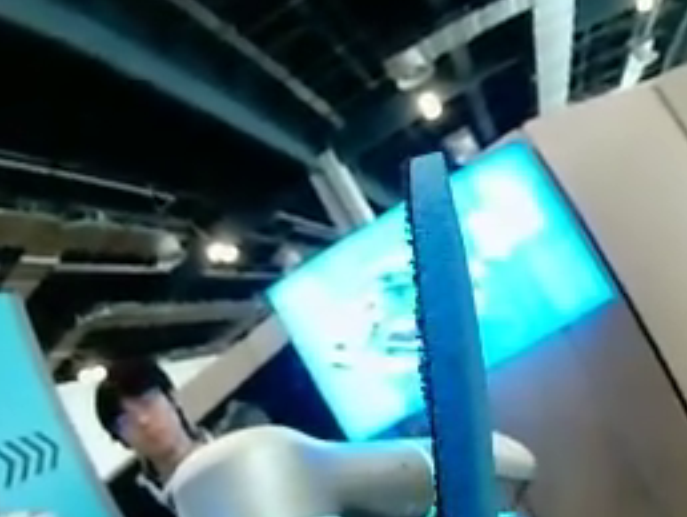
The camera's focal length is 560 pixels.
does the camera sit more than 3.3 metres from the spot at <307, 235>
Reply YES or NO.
YES

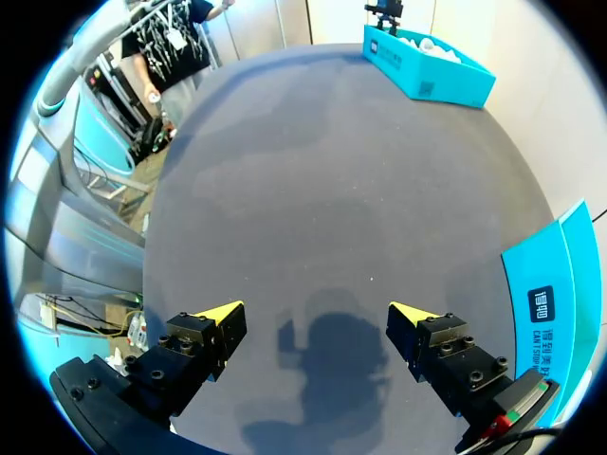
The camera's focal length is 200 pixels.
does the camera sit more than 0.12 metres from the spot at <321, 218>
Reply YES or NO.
YES

